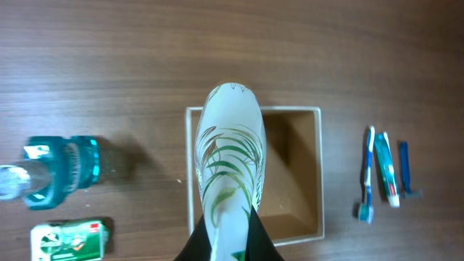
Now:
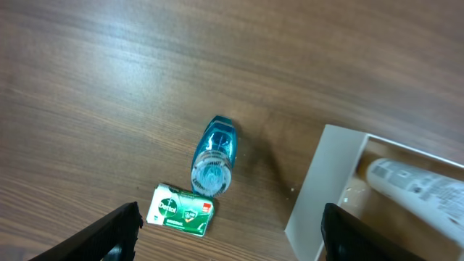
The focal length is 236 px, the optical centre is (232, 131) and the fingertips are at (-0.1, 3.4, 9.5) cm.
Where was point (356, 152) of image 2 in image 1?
[186, 126]
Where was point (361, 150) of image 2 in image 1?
[189, 123]
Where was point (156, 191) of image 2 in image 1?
[33, 232]
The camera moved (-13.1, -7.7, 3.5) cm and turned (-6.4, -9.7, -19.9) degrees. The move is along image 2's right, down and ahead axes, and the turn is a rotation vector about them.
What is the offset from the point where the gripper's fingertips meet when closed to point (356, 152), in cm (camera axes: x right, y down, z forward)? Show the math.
Match in image 1: (186, 126)
Lens distortion: small
Without the rotation = (186, 126) rotated by (6.4, 9.7, 19.9) degrees = (234, 92)
Shift in x = 234 - 356 = -122 px
Pixels from centre = 234 - 232 = 2 px
Depth = (focal length * move right - pixels from centre * move ahead) / shift = (236 * (-13.1) - 2 * 3.5) / (-122) = (-3091.6 - 7) / (-122) = -3098.6 / (-122) = 25.4 cm
Right of the camera ~ 13.5 cm
Down from the camera ~ 2.3 cm
From the fingertips = (right, down, depth) - fingertips = (13.5, 2.3, 25.4) - (-0.1, 3.4, 9.5) = (13.6, -1.1, 15.9) cm
Between the fingers? no
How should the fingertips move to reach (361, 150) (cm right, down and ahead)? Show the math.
Match in image 1: (189, 123)
Lens distortion: small
Without the rotation = (189, 123) rotated by (6.4, 9.7, 19.9) degrees = (238, 90)
Shift in x = 238 - 361 = -123 px
Pixels from centre = 238 - 232 = 6 px
Depth = (focal length * move right - pixels from centre * move ahead) / shift = (236 * (-13.1) - 6 * 3.5) / (-123) = (-3091.6 - 21) / (-123) = -3112.6 / (-123) = 25.3 cm
Right of the camera ~ 14.0 cm
Down from the camera ~ 2.1 cm
From the fingertips = (right, down, depth) - fingertips = (14.0, 2.1, 25.3) - (-0.1, 3.4, 9.5) = (14.1, -1.3, 15.8) cm
Between the fingers? no
